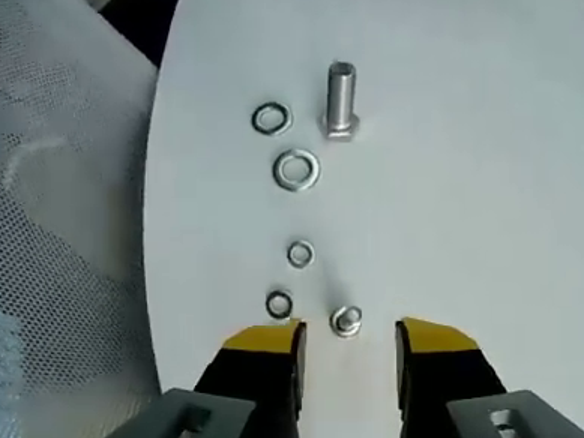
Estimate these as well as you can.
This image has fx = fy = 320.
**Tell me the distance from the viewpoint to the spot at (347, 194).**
approx. 23.4 cm

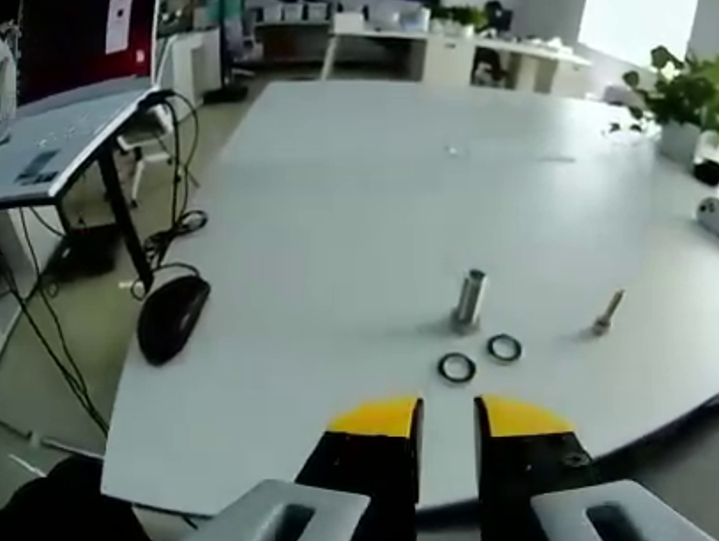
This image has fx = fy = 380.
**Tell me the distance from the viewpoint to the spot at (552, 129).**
approx. 82.6 cm

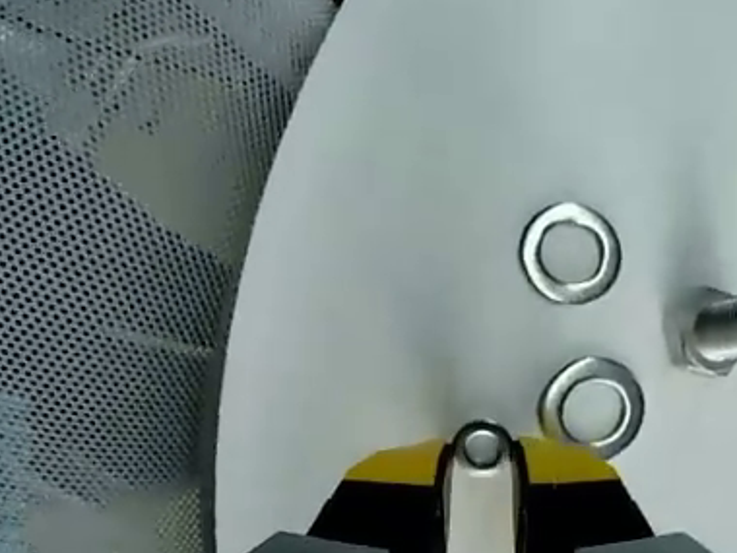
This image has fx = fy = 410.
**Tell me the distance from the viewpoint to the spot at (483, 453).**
approx. 12.1 cm

